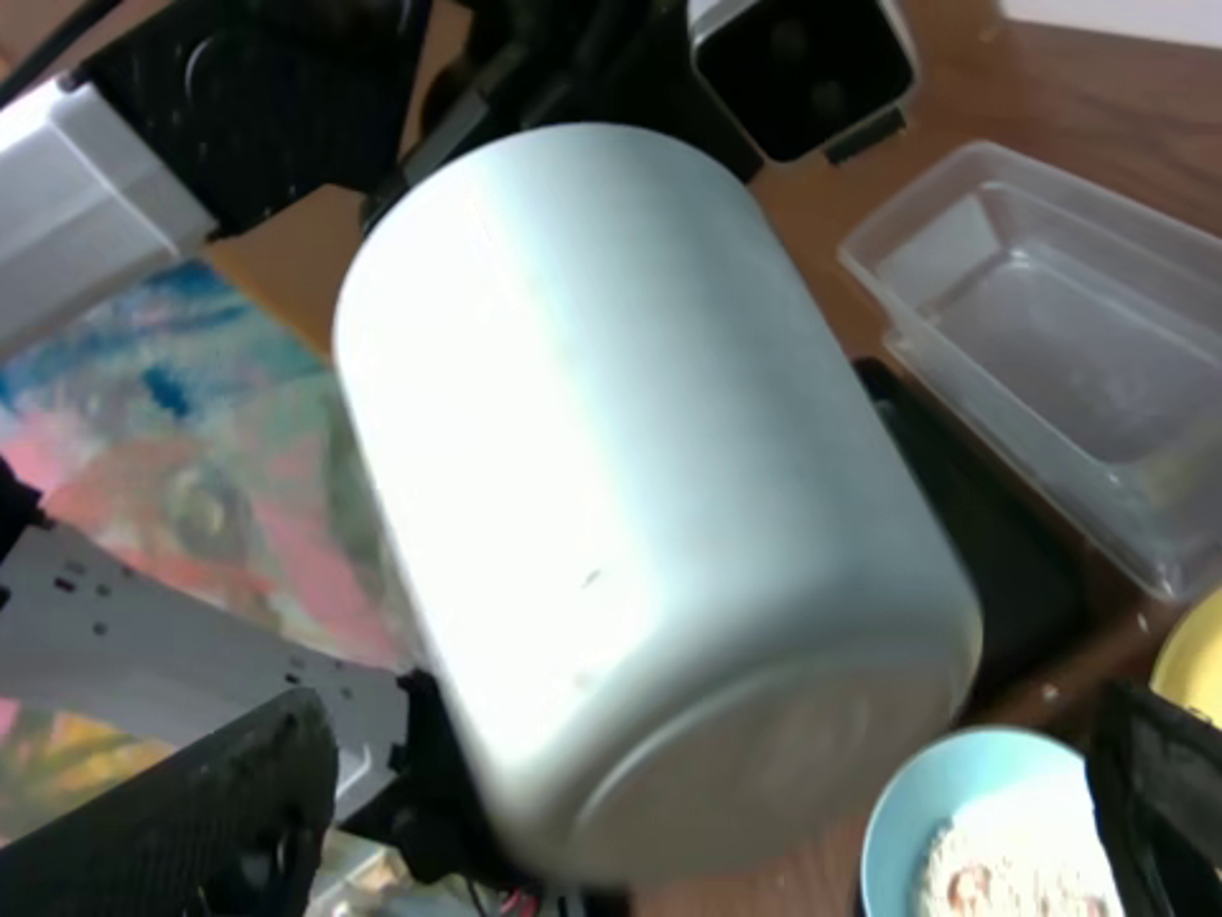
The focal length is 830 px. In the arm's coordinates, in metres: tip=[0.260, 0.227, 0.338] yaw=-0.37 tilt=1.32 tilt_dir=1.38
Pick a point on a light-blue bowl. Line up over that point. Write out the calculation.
Light-blue bowl: pixel (976, 762)
Where the gripper would land: (693, 758)
Offset right in the image ≈ -0.045 m (measured in the arm's xy plane; from this camera angle, the point appears right of the landing spot)
Offset up in the image ≈ 0.144 m
Image right, in the arm's axes = (cos(yaw), sin(yaw)) = (cos(-0.37), sin(-0.37)) = (0.932, -0.362)
Image up, in the arm's axes = (-sin(yaw), cos(yaw)) = (0.362, 0.932)
Move = offset right × image right + offset up × image up = -0.045 × (0.932, -0.362) + 0.144 × (0.362, 0.932) = (0.010, 0.150) m
Target = tip + move = (0.260, 0.227) + (0.010, 0.150) = (0.270, 0.377) m
Length of the move = √(0.010² + 0.150²) = 0.150 m
Lined up to begin with (within 0.02 m)? 0.150 ≥ 0.02, so no
